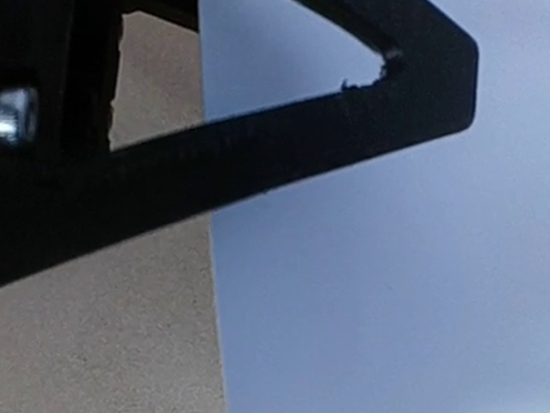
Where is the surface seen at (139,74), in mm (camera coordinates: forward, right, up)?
(224, -61, 60)

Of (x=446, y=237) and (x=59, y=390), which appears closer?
(x=446, y=237)

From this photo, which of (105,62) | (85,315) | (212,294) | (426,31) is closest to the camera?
(426,31)

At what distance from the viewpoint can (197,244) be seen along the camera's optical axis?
7.97 inches

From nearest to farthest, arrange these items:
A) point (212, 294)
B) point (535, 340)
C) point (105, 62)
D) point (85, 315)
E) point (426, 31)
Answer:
point (426, 31), point (105, 62), point (535, 340), point (212, 294), point (85, 315)

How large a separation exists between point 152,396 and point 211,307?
4.8 cm

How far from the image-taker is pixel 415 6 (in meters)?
0.069

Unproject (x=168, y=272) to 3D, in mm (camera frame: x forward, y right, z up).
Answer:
(207, -43, -26)

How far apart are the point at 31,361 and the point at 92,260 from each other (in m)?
0.068

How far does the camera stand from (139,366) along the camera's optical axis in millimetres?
207

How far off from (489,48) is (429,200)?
0.059 m

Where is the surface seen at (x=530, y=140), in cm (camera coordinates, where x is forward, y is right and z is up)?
(16.0, 8.6, 2.3)

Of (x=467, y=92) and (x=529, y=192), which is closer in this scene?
(x=467, y=92)

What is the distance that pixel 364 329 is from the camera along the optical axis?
175 millimetres

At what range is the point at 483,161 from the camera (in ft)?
0.542

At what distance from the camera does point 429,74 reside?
7.2 cm

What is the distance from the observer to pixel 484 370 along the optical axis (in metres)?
0.159

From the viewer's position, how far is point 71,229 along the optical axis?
0.162 feet

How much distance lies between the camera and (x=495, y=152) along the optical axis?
0.538ft

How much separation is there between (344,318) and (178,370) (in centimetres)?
7.2

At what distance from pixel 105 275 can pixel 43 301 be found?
0.142 feet

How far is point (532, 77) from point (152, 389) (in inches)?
7.45

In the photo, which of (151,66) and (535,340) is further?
(151,66)
